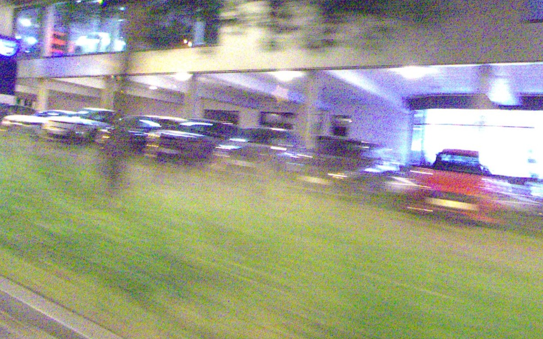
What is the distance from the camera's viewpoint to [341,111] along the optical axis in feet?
97.7

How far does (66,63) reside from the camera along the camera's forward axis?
81.7ft

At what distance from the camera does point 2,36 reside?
25.6m

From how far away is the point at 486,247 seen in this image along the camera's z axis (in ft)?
22.4

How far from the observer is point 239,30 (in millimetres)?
8200

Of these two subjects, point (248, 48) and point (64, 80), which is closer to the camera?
point (248, 48)

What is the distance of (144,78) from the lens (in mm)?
24696

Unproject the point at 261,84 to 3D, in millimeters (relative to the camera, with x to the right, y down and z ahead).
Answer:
(-437, -4106, 23078)

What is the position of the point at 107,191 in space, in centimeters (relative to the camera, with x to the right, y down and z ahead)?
(-180, 24, 545)

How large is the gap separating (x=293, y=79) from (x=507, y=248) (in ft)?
50.8

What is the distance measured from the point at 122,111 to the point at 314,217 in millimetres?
2638

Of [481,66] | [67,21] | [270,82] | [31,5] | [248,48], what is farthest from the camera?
[270,82]

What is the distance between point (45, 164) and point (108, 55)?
676 inches

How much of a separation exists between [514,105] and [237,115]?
85.3 feet

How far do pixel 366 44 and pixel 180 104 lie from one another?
98.3ft

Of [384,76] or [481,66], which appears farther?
[384,76]

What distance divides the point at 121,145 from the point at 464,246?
16.5 ft

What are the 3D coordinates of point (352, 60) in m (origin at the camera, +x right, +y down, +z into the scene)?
(2.63, -3.40, 14.35)

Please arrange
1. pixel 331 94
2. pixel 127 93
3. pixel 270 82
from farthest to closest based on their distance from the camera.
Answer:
pixel 331 94 → pixel 270 82 → pixel 127 93

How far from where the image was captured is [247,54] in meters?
17.1

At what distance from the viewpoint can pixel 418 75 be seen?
17.2 metres

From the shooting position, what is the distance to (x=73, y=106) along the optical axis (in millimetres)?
44679

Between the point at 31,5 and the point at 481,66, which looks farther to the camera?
the point at 481,66
